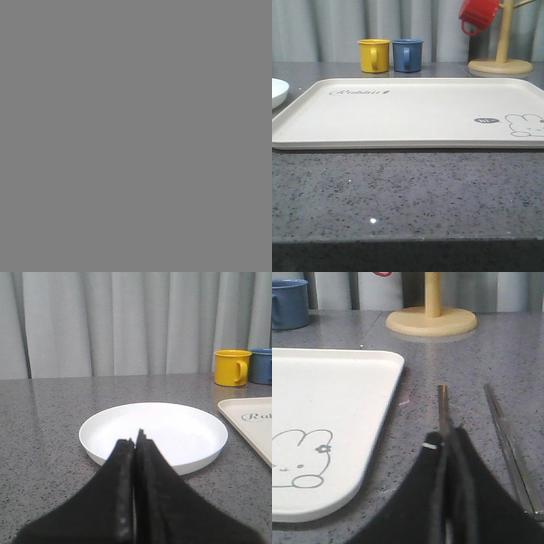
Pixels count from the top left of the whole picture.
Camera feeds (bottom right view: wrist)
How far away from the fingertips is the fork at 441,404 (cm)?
25.0 cm.
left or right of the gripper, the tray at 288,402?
Left.
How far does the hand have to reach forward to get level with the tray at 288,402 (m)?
0.230 m.
